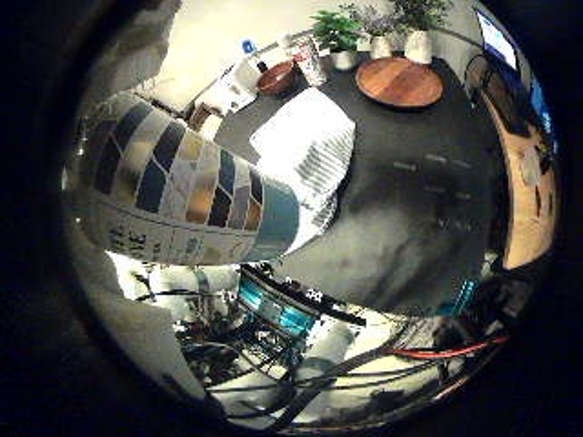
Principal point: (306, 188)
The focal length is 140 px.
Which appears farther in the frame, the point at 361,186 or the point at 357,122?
the point at 357,122

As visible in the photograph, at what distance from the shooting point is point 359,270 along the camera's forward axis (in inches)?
9.75

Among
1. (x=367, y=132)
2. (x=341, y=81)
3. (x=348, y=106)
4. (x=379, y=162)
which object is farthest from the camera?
(x=341, y=81)

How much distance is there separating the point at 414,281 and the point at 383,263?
83 mm

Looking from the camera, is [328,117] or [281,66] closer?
[328,117]

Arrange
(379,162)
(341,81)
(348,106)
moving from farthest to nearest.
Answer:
(341,81)
(348,106)
(379,162)

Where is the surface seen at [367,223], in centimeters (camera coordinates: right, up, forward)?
(12.3, -8.4, 27.2)

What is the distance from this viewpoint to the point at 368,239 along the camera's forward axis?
26.1cm

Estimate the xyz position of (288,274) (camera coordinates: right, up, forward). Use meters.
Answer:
(-0.051, -0.227, 0.303)

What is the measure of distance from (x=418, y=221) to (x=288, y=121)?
1.516ft

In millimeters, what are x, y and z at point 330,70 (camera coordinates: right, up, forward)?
(92, 486, 474)

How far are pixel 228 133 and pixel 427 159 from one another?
0.796 meters

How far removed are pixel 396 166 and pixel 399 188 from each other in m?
0.051

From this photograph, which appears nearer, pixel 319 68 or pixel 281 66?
pixel 319 68

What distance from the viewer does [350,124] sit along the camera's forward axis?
320 millimetres

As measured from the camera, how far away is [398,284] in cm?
20.5

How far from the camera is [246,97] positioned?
57.4 cm

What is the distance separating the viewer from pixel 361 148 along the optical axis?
1.069 ft

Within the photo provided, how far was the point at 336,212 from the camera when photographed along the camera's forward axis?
307mm

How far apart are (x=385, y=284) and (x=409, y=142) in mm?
324

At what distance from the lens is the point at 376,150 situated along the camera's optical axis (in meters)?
0.309

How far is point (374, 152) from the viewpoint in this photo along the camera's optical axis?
0.309 meters

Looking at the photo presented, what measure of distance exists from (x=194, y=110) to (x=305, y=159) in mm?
1723
